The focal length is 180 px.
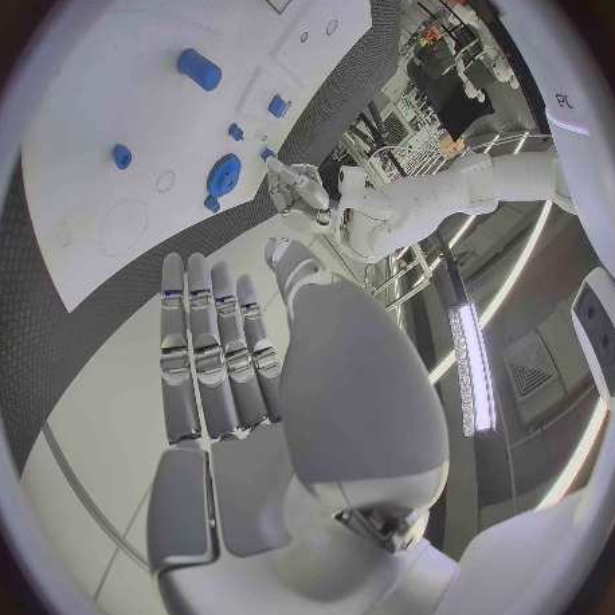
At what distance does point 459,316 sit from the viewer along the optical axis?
0.547 meters

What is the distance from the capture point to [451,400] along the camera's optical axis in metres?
1.816

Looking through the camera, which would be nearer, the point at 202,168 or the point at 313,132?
the point at 202,168

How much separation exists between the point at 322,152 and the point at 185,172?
0.547 meters

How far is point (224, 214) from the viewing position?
14.48 inches

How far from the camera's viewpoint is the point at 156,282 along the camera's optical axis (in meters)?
0.290

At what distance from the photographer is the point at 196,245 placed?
35.2cm

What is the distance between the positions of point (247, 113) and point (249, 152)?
8.5 cm

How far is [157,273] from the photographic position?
0.906ft

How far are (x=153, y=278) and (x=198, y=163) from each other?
0.202 m

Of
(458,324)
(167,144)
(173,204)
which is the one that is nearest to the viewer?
(167,144)

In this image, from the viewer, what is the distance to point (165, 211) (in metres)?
0.195

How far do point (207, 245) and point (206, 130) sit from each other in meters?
0.276

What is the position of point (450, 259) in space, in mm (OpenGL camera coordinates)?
(597, 163, -616)

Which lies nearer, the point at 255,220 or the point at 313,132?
the point at 313,132

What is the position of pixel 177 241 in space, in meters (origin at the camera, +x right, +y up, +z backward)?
(-0.237, 0.099, -0.276)

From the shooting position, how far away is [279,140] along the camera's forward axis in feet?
1.030

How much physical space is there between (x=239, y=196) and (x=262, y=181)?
0.255 feet

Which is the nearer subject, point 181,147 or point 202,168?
point 181,147

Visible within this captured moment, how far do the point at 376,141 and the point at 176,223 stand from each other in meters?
0.826

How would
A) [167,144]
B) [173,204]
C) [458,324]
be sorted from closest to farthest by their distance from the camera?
[167,144]
[173,204]
[458,324]

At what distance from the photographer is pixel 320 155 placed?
22.88 inches

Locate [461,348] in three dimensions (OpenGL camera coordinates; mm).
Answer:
(558, -115, -516)
